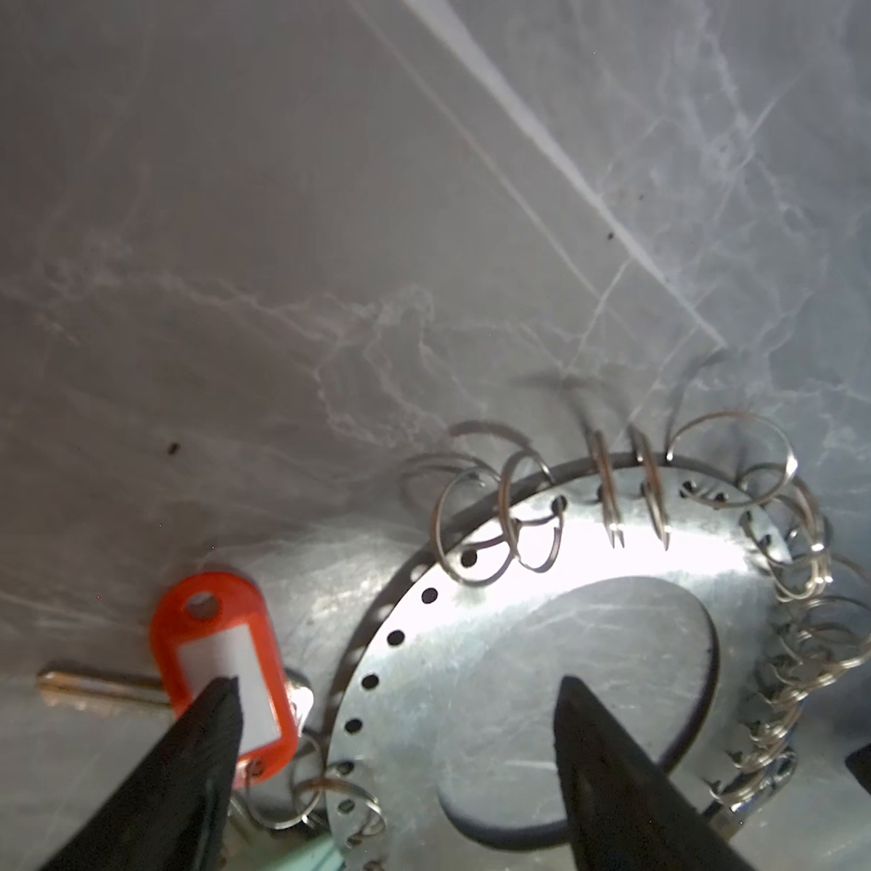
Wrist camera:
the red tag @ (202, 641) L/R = Left
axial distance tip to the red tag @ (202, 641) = 0.8 cm
